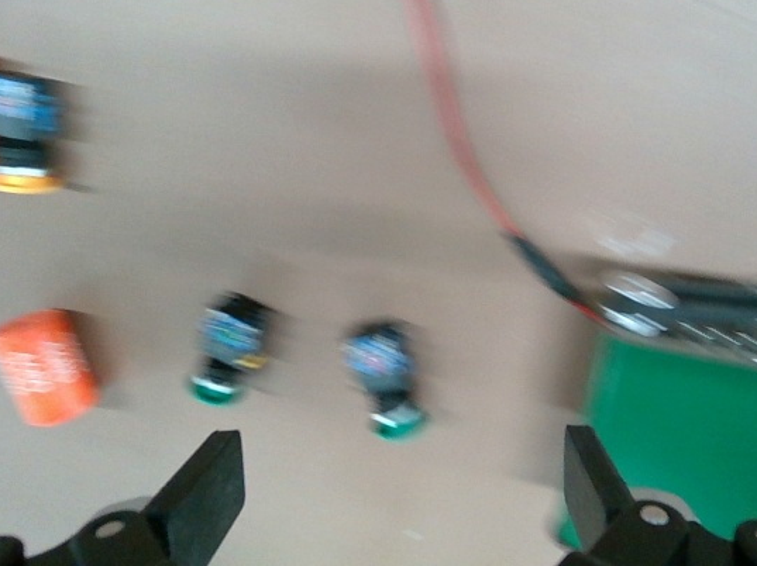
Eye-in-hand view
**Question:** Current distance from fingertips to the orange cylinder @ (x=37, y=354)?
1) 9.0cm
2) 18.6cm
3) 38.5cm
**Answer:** 3) 38.5cm

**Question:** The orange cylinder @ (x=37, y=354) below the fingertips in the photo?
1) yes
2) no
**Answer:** 2) no

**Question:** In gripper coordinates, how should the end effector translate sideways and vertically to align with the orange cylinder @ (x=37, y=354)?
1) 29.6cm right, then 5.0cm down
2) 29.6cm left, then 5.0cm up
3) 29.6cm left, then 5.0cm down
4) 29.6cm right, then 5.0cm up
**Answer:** 3) 29.6cm left, then 5.0cm down

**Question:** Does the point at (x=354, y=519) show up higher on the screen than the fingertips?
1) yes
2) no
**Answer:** 2) no

